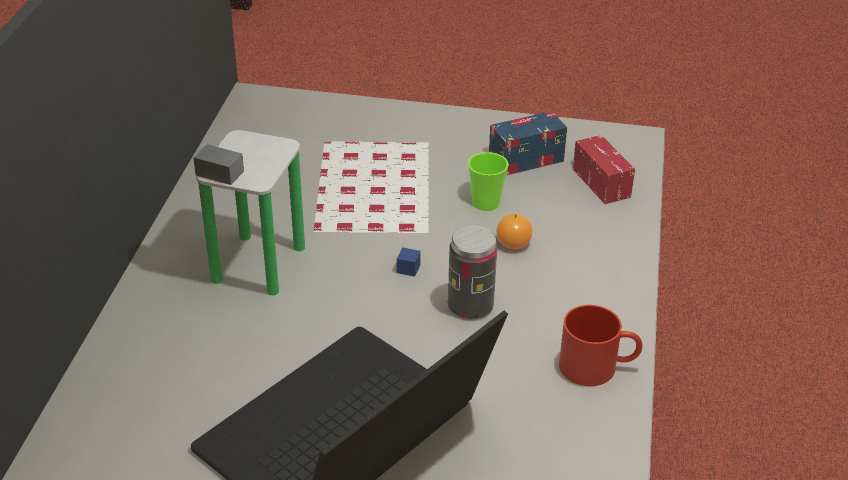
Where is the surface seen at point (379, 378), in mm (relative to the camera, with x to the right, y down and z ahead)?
(-70, 217, 1882)

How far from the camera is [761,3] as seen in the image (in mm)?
4239

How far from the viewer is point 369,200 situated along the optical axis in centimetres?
227.0

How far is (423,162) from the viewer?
93.32 inches

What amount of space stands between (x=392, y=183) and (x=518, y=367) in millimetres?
544

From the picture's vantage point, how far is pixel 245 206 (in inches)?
83.70

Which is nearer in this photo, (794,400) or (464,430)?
(464,430)

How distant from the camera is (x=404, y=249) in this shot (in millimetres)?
2102

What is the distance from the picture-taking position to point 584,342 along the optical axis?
72.34 inches

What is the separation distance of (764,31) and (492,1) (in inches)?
36.95

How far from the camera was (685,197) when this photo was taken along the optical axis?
332.7cm

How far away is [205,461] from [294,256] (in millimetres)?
490

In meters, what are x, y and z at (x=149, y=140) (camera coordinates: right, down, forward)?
(-0.490, -0.178, 2.139)

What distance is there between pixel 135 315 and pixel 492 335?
656 mm

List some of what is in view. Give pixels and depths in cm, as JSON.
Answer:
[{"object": "box", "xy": [529, 141], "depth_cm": 231.0}, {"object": "laptop", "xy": [340, 400], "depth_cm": 184.4}]

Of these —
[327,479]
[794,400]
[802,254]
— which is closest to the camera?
[327,479]

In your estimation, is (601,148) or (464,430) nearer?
(464,430)

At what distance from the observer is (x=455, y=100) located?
12.173ft
